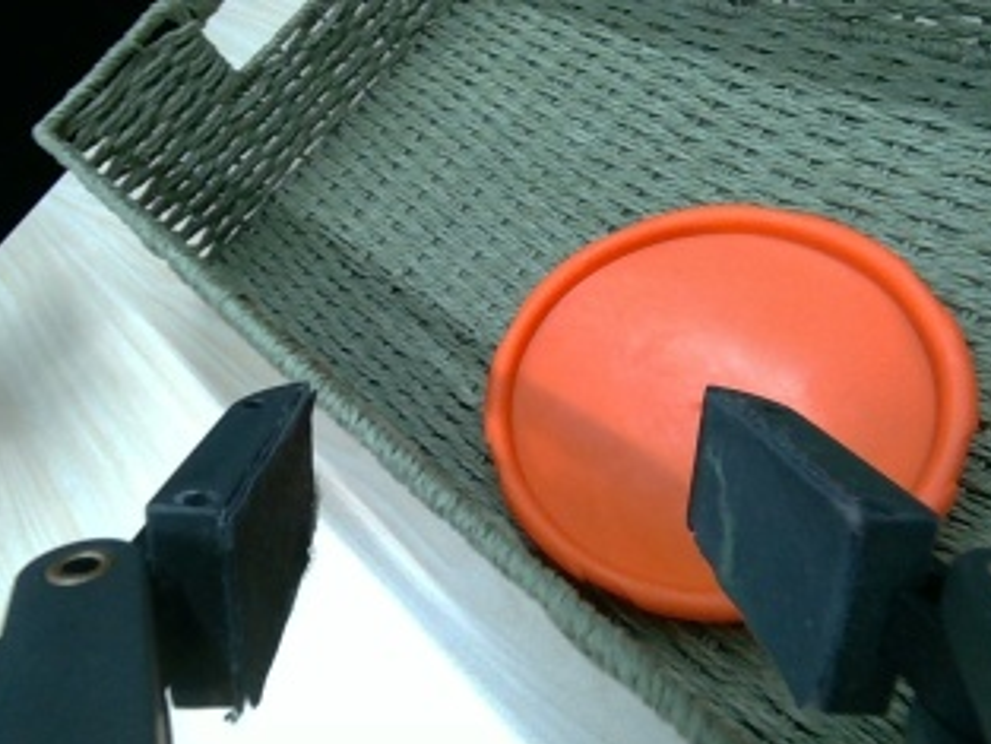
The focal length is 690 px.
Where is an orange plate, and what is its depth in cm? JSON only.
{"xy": [751, 299], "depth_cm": 23.8}
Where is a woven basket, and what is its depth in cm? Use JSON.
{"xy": [365, 182], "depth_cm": 37.3}
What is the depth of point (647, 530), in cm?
21.8
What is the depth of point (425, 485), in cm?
14.6
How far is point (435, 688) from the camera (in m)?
0.248
